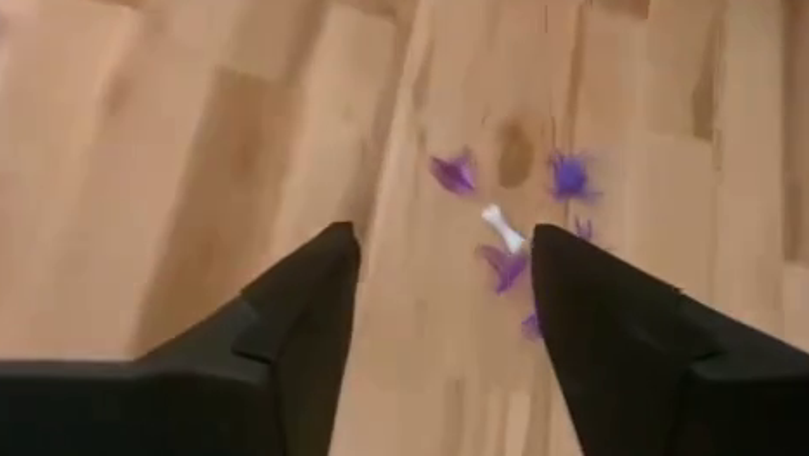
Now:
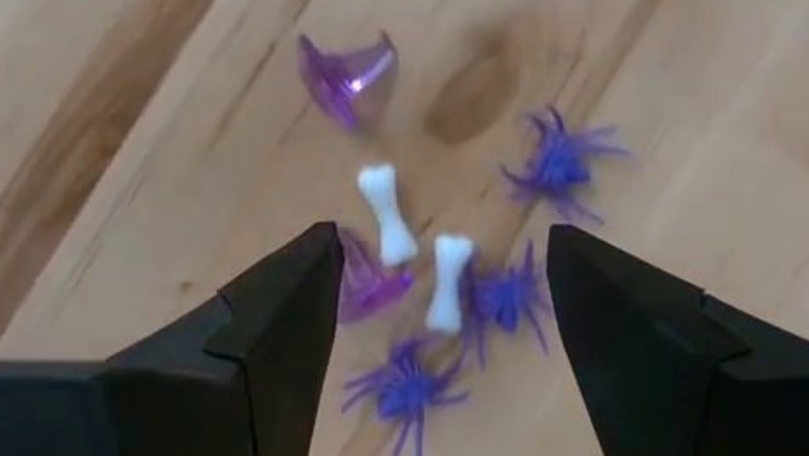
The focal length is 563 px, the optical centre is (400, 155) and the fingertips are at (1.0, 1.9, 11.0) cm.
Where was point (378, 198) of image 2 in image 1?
[497, 223]
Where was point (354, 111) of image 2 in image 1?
[467, 186]
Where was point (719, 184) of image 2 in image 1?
[650, 158]
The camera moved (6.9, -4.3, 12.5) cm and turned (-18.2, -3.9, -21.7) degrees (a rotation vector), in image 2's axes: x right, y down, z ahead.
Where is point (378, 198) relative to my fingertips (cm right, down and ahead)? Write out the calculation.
In image 1: (497, 223)
Lens distortion: small
Without the rotation = (497, 223) rotated by (18.2, 3.9, 21.7) degrees = (538, 86)
Parallax in x = 538 - 378 = 160 px
Pixels from centre = 538 - 400 = 138 px
Depth = (focal length * move right - pixels from centre * move ahead) / parallax = (563 * 6.9 - 138 * 12.5) / 160 = (3884.7 - 1725) / 160 = 2159.7 / 160 = 13.5 cm
Right of the camera = (x - centre x) * depth / focal length = (378 - 400) * 13.5 / 563 = -0.5 cm
Down from the camera = (y - centre y) * depth / focal length = (198 - 155) * 13.5 / 563 = 1.0 cm
From the fingertips = (right, down, depth) - fingertips = (-0.5, 1.0, 13.5) - (1.0, 1.9, 11.0) = (-1.5, -0.9, 2.5) cm
Is that point where the fingertips would close? no
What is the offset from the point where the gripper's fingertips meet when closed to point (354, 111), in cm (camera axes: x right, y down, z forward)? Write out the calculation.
In image 1: (467, 186)
Lens distortion: small
Without the rotation = (467, 186) rotated by (18.2, 3.9, 21.7) degrees = (526, 39)
Parallax in x = 526 - 354 = 172 px
Pixels from centre = 526 - 400 = 126 px
Depth = (focal length * move right - pixels from centre * move ahead) / parallax = (563 * 6.9 - 126 * 12.5) / 172 = (3884.7 - 1575) / 172 = 2309.7 / 172 = 13.4 cm
Right of the camera = (x - centre x) * depth / focal length = (354 - 400) * 13.4 / 563 = -1.1 cm
Down from the camera = (y - centre y) * depth / focal length = (111 - 155) * 13.4 / 563 = -1.0 cm
From the fingertips = (right, down, depth) - fingertips = (-1.1, -1.0, 13.4) - (1.0, 1.9, 11.0) = (-2.1, -2.9, 2.4) cm
Is that point where the fingertips would close? no
